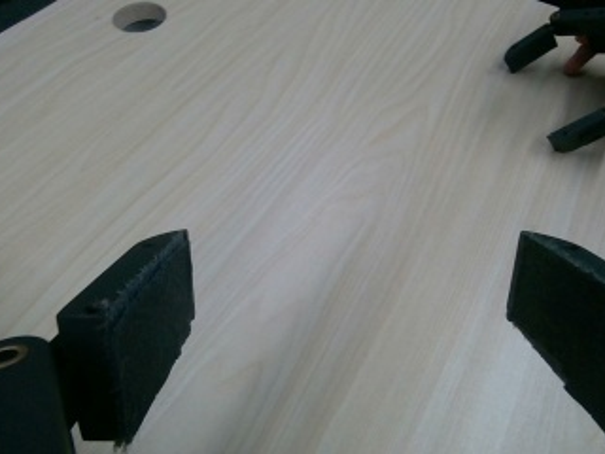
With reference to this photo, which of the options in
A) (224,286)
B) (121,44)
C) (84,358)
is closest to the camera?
(84,358)

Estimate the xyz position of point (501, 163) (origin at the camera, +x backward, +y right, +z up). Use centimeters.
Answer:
(-30.4, 15.1, 4.8)

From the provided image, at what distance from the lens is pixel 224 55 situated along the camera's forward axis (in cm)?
36.4

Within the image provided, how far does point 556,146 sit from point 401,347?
200mm

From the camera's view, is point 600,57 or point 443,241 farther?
point 600,57

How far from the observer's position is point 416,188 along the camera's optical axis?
29.1cm

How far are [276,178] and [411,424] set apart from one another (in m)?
0.176

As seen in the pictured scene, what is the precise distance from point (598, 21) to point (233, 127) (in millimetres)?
289

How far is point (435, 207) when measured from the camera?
0.282 m

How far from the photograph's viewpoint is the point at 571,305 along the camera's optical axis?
0.075m

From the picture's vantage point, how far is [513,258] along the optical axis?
26.2 cm

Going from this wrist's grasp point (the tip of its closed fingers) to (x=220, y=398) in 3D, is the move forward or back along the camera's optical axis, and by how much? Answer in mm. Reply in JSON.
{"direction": "forward", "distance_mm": 104}

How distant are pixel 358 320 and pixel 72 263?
0.585 feet

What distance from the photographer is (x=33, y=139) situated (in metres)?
0.310

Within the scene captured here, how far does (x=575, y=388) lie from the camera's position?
0.074 meters

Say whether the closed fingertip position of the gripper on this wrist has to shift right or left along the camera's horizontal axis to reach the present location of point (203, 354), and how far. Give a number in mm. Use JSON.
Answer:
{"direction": "left", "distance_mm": 68}

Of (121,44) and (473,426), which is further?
(121,44)

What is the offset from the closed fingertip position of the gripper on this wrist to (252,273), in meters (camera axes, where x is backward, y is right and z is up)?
(-0.142, -0.044, -0.021)

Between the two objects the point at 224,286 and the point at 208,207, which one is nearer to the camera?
the point at 224,286

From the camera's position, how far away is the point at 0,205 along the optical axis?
279mm

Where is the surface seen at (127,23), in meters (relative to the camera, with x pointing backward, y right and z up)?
(-0.403, -0.170, 0.198)

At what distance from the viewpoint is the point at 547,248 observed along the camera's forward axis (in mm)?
81

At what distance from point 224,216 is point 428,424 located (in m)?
0.174

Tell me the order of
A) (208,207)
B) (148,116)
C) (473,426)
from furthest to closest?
(148,116) > (208,207) > (473,426)

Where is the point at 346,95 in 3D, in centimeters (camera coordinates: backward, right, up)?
(-33.9, 3.7, 10.9)

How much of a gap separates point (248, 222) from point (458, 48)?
10.45 inches

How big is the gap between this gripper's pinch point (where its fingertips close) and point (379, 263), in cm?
15.1
